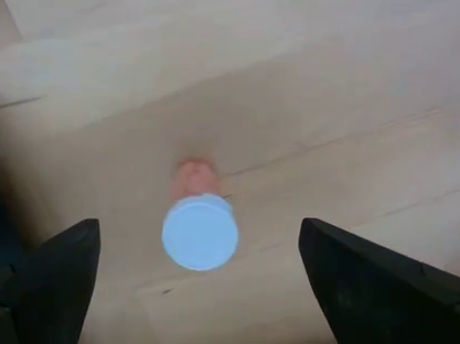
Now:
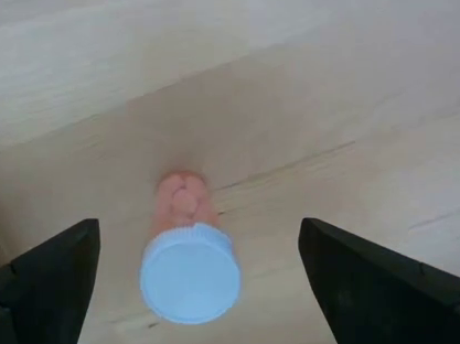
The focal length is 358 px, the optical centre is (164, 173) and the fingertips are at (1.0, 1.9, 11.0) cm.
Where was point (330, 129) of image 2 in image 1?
[321, 127]
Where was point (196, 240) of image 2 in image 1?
[205, 204]
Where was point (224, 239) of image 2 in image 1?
[227, 206]
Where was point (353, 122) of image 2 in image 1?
[341, 122]
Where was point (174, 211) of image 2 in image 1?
[188, 191]
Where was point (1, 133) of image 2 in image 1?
[48, 125]
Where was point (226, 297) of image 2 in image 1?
[227, 249]
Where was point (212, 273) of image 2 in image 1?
[217, 230]
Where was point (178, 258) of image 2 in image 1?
[192, 218]
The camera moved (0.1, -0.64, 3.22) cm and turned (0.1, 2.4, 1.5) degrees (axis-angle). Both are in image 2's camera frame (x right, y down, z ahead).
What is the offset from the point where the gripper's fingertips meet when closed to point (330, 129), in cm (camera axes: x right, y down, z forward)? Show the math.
Match in image 1: (321, 127)
Lens distortion: small
Without the rotation = (321, 127) rotated by (-0.1, -2.4, -1.5) degrees = (302, 125)
Disparity in x = 302 - 330 = -28 px
Pixels from centre = 302 - 164 = 138 px
Depth = (focal length × move right - pixels from centre × move ahead) / disparity = (358 × 0.1 - 138 × 3.22) / (-28) = (35.8 - 444.36) / (-28) = -408.56 / (-28) = 14.6 cm
Right of the camera = (x - centre x) × depth / focal length = (330 - 164) × 14.6 / 358 = 6.8 cm
Down from the camera = (y - centre y) × depth / focal length = (129 - 173) × 14.6 / 358 = -1.8 cm
From the fingertips = (right, down, depth) - fingertips = (6.8, -1.8, 14.6) - (1.0, 1.9, 11.0) = (5.8, -3.7, 3.6) cm
Between the fingers? no
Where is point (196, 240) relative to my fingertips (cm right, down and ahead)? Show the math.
Match in image 1: (205, 204)
Lens distortion: small
Without the rotation = (205, 204) rotated by (-0.1, -2.4, -1.5) degrees = (191, 204)
Disparity in y = 204 - 240 = -36 px
Pixels from centre = 204 - 173 = 31 px
Depth = (focal length × move down - pixels from centre × move ahead) / disparity = (358 × (-0.64) - 31 × 3.22) / (-36) = (-229.12 - 99.82) / (-36) = -328.94 / (-36) = 9.1 cm
Right of the camera = (x - centre x) × depth / focal length = (196 - 164) × 9.1 / 358 = 0.8 cm
Down from the camera = (y - centre y) × depth / focal length = (240 - 173) × 9.1 / 358 = 1.7 cm
From the fingertips = (right, down, depth) - fingertips = (0.8, 1.7, 9.1) - (1.0, 1.9, 11.0) = (-0.2, -0.2, -1.9) cm
Between the fingers? yes
